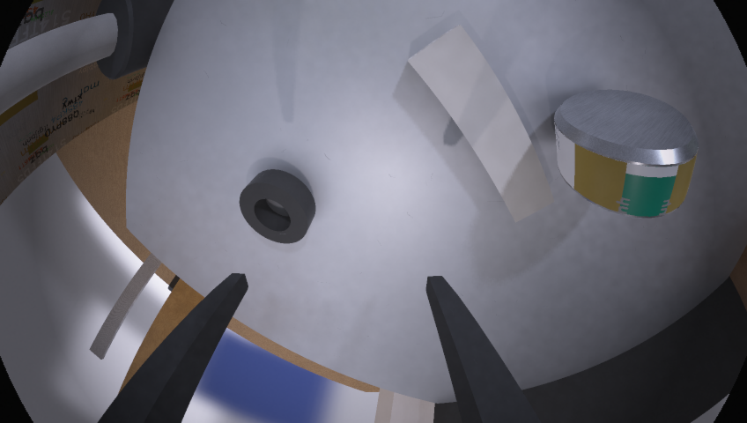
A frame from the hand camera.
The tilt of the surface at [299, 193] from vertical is 0 deg.
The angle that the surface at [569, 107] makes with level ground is 90 deg.
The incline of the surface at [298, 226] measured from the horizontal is 0 deg.
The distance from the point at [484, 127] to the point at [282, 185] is 5.3 inches.
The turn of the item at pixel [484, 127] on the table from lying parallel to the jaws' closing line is 48 deg.
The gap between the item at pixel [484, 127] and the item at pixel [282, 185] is 4.4 inches.
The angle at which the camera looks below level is 50 deg.
